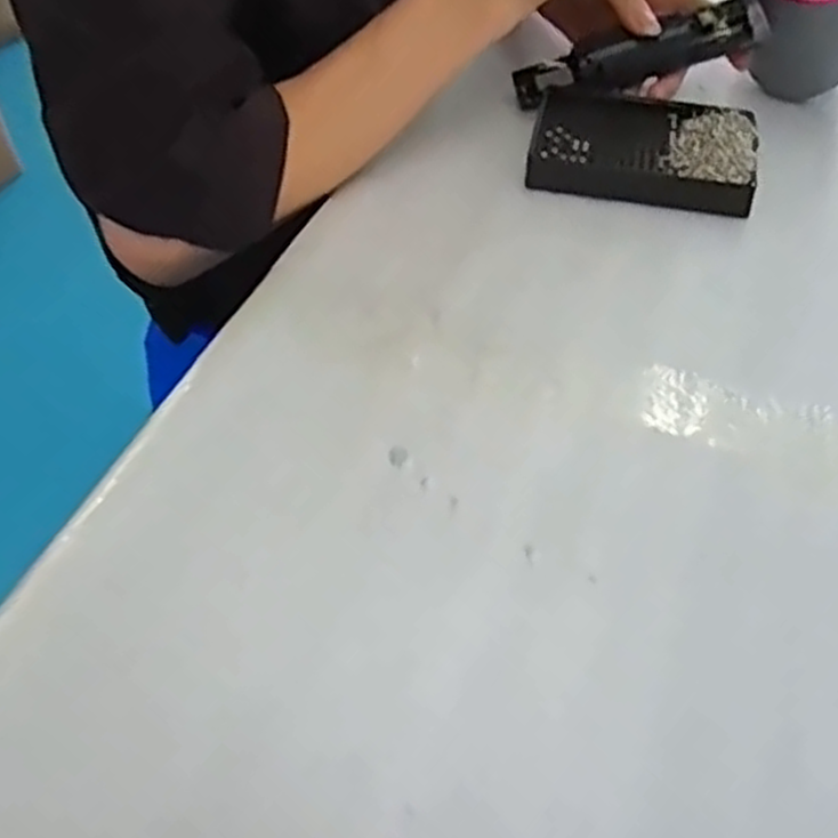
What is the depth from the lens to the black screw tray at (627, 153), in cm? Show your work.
Edges: (531, 135), (756, 166)
Physical span parallel to the image plane ~ 14.5 cm
Span in pixels = sqrt((756 - 531)**2 + (166 - 135)**2) = 227 px
Focal length ~ 910 px
Depth = focal length * physical span / span in pixels = 910 * 14.5 / 227 = 58.1 cm
